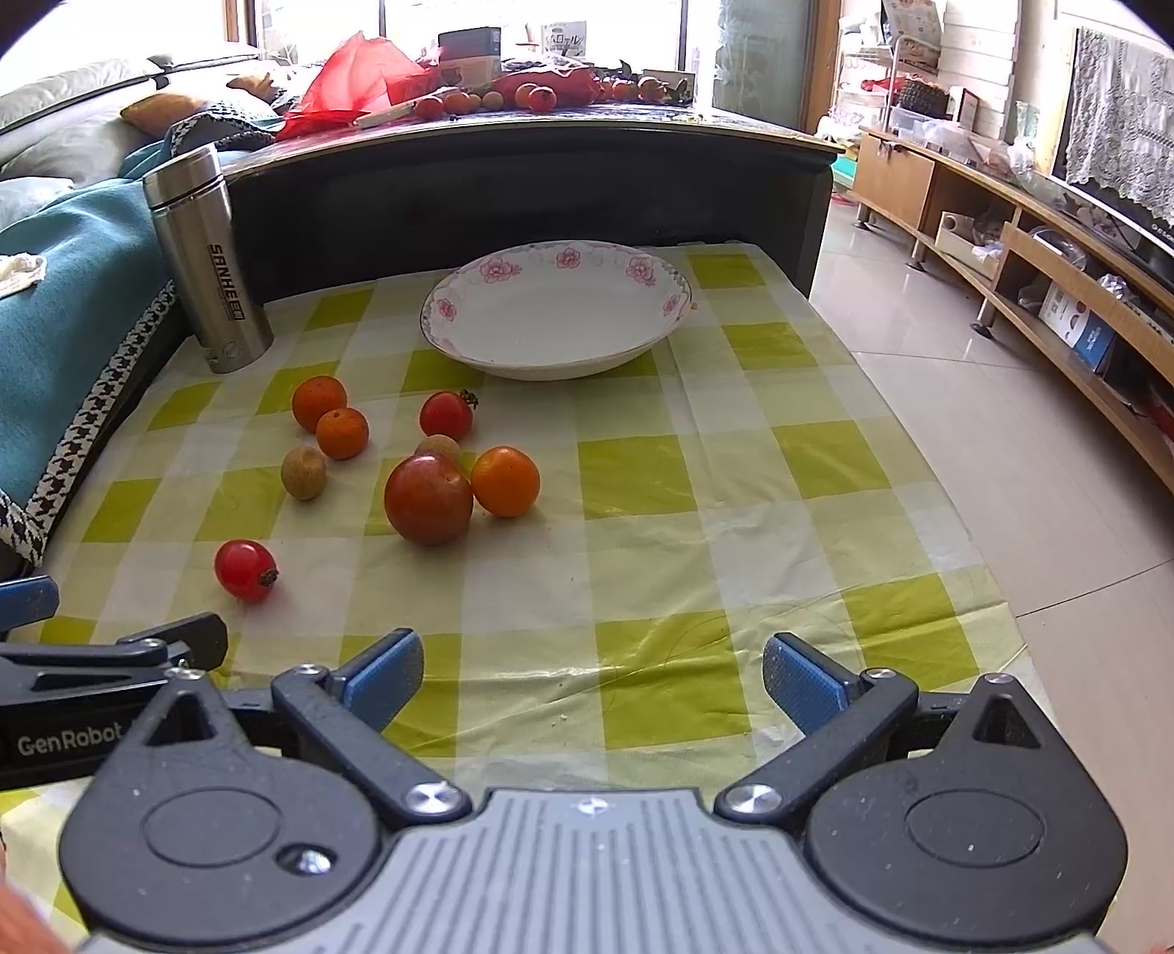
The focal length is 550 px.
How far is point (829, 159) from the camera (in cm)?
38.5
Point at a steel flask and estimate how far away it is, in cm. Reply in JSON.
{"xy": [210, 257], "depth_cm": 29.6}
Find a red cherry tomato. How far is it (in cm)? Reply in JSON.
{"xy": [244, 571], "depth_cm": 21.3}
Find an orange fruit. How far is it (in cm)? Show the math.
Position in the image: (505, 481)
Edges: (480, 455), (531, 507)
Size in the image = √((531 − 480)² + (507 − 455)²) = 73 px
Actual size ≈ 3.4 cm
Depth = focal length × actual size ÷ size in the image = 550 × 3.4 ÷ 73 = 25.6 cm
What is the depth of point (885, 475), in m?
0.267
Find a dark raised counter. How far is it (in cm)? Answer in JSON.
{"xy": [514, 177], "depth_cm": 38.9}
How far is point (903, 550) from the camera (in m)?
0.233
